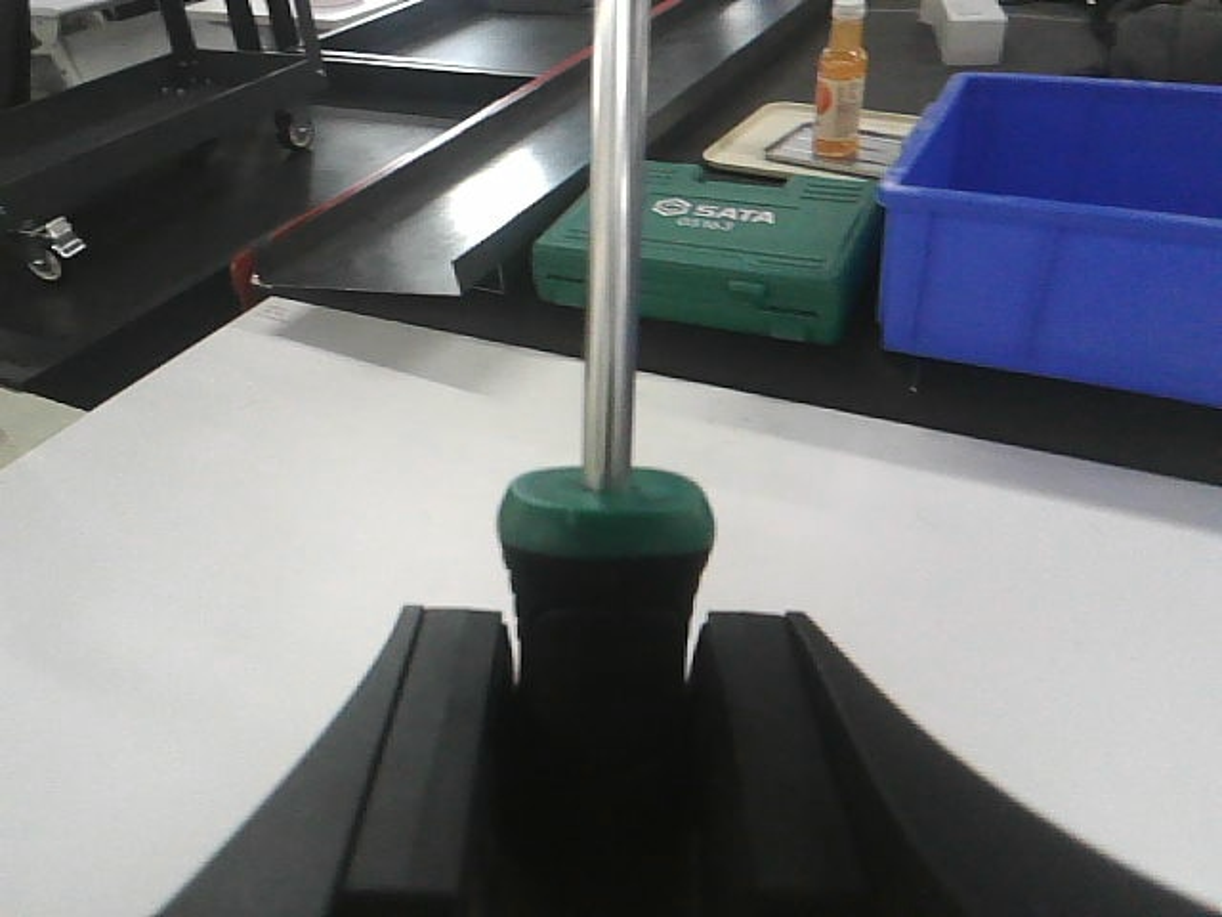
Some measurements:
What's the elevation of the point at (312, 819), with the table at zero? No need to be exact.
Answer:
47 cm
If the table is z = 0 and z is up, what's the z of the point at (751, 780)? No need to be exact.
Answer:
47 cm
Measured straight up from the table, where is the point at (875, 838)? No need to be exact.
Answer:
47 cm
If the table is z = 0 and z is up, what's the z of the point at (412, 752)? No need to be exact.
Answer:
47 cm
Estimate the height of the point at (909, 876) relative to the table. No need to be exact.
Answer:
47 cm
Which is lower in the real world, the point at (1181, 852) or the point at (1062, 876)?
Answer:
the point at (1181, 852)
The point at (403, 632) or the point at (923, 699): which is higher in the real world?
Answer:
the point at (403, 632)
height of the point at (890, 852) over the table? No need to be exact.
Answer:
47 cm
